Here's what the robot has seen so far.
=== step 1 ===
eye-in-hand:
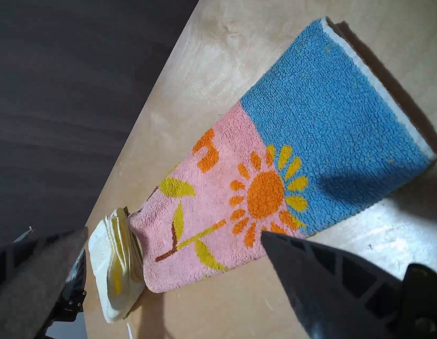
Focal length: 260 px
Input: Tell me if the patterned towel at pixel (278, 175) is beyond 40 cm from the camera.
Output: No
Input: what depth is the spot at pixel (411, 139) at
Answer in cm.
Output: 15.5 cm
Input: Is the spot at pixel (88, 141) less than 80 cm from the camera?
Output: No
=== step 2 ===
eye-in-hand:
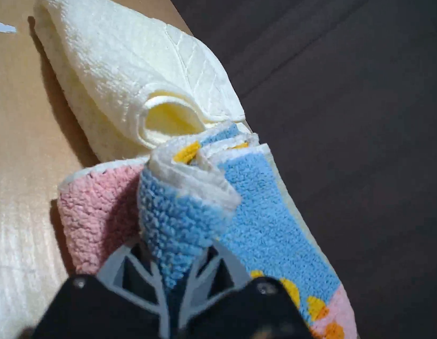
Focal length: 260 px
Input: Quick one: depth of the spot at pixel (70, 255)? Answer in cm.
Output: 11.2 cm
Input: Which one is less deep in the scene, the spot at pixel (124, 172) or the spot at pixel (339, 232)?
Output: The spot at pixel (124, 172)
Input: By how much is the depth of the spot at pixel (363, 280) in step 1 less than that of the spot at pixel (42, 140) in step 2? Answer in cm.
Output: 5.9 cm
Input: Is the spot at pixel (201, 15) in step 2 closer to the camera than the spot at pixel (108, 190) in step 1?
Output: No
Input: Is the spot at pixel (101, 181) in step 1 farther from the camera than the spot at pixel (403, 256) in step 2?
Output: Yes
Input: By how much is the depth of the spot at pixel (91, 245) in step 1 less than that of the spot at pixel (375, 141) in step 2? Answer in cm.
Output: 26.8 cm
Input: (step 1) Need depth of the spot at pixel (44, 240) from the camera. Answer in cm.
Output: 7.8 cm
